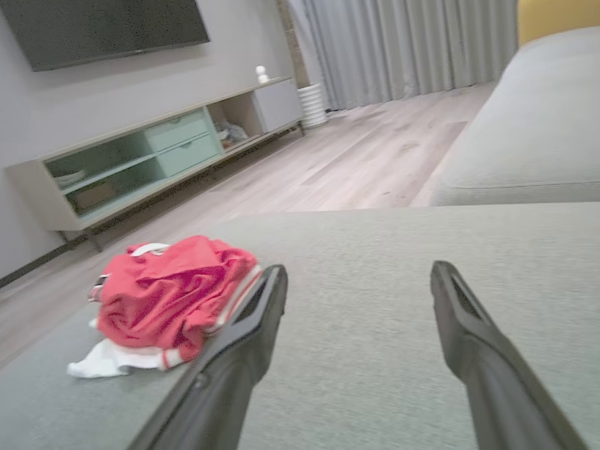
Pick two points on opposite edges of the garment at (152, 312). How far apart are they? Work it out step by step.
True size ≈ 15.5 cm
Edges: (109, 375), (206, 237)
Apparent size = √((206 − 109)² + (375 − 237)²) = 169 px
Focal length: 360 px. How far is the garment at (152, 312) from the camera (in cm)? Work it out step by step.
Distance = focal length × true size / apparent size = 360 × 15.5 / 169 = 33.0 cm
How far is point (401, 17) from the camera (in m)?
3.200
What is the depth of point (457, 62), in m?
3.210
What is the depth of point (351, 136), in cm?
259.1
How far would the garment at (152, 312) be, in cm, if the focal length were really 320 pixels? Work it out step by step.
Distance = focal length × true size / apparent size = 320 × 15.5 / 169 = 29.3 cm
